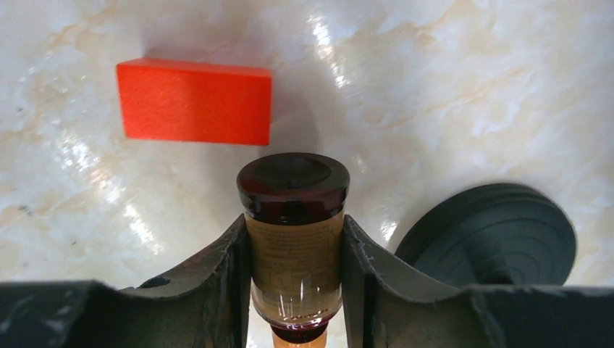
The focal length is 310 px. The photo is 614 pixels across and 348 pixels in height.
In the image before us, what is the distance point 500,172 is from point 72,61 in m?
0.205

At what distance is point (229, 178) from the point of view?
0.485ft

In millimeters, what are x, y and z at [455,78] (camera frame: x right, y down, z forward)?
(68, -45, 142)

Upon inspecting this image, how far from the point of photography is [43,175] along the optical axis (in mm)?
135

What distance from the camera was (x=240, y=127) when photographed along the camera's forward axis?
0.112m

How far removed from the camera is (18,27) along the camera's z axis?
0.112 m

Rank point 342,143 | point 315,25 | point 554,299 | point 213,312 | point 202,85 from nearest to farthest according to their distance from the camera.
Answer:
point 554,299
point 213,312
point 202,85
point 315,25
point 342,143

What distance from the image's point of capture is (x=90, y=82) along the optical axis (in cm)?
12.2

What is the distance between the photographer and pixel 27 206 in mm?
140

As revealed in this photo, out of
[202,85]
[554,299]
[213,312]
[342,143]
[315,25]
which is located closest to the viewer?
[554,299]

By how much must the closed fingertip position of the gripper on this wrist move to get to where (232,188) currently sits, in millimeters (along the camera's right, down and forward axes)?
(-32, -14, 1)

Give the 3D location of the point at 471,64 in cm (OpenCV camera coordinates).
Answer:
(7.4, -5.0, 14.0)

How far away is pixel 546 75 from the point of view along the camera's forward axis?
148mm

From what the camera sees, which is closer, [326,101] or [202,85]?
[202,85]

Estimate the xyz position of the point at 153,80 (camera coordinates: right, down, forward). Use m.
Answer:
(-0.050, -0.032, 0.102)

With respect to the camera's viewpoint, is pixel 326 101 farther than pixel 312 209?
Yes

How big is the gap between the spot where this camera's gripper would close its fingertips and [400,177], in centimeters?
5.6

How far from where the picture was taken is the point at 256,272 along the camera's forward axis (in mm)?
121

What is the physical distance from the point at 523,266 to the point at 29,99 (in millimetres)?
250

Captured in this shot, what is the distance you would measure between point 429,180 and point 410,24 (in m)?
0.077

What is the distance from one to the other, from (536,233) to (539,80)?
80mm

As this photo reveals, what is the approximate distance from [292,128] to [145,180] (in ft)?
0.233

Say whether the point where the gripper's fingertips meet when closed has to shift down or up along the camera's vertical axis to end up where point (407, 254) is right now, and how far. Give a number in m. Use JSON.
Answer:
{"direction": "down", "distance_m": 0.023}

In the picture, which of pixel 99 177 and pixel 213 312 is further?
pixel 99 177

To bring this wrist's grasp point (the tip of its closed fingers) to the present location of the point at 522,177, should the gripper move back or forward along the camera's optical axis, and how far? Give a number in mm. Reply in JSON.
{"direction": "forward", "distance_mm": 22}

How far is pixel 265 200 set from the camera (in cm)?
10.8
